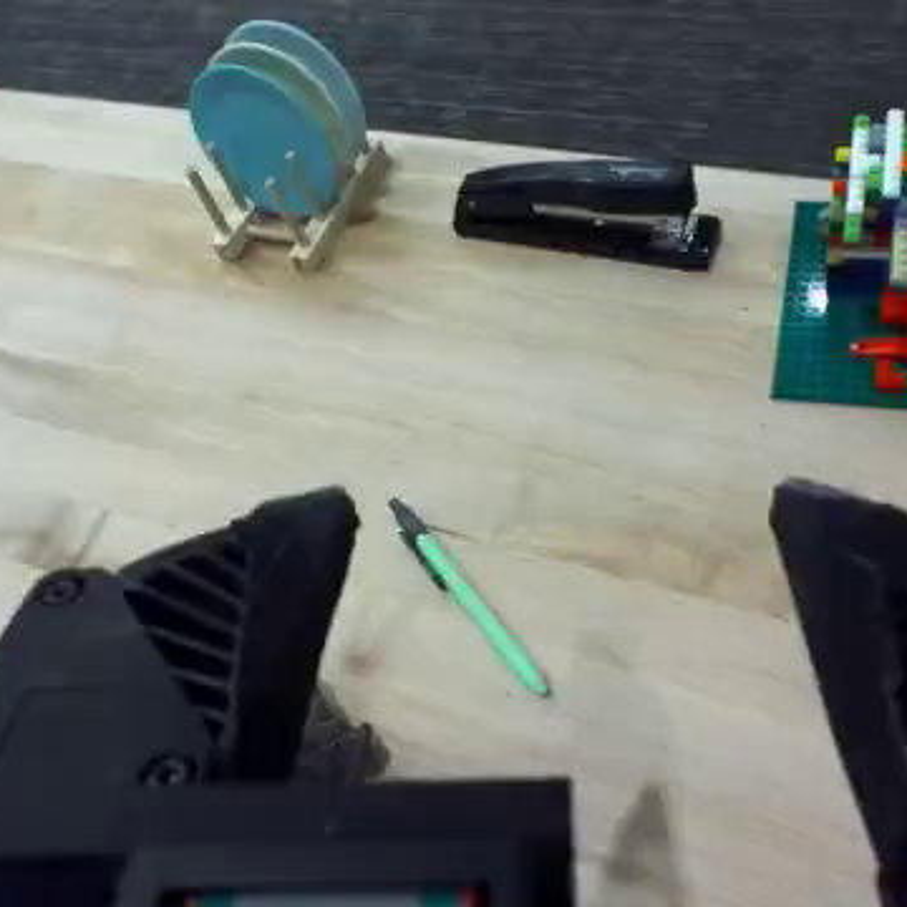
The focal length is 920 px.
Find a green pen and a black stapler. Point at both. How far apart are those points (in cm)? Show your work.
Green pen: at (432, 555), depth ~ 49.7 cm
Black stapler: at (605, 210), depth ~ 58.5 cm
Gap across the image ~ 23.0 cm
Depth gap = 58.5 - 49.7 = 8.8 cm
Total distance = sqrt(gap across the image**2 + depth gap**2) = sqrt(23.0**2 + 8.8**2) = 24.6 cm
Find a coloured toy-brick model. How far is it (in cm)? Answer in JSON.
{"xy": [885, 348], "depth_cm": 51.6}
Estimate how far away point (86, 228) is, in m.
0.726
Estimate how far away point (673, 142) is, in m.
2.343
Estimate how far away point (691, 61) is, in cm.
221.4
